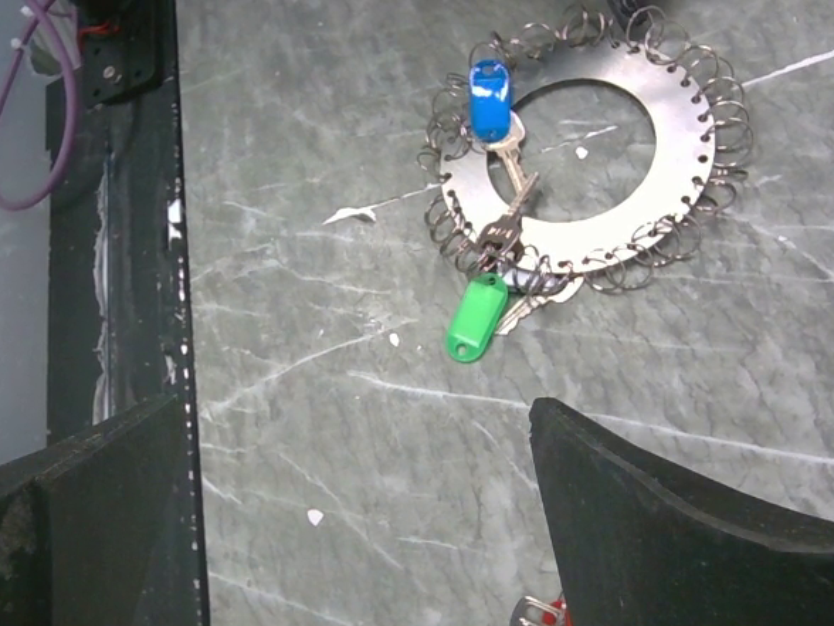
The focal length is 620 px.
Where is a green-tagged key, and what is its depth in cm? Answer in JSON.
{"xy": [475, 320], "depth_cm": 32.3}
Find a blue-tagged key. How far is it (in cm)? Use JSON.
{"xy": [488, 97], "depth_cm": 32.8}
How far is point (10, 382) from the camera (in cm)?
44.3
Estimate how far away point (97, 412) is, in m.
0.40
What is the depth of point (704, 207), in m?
0.30
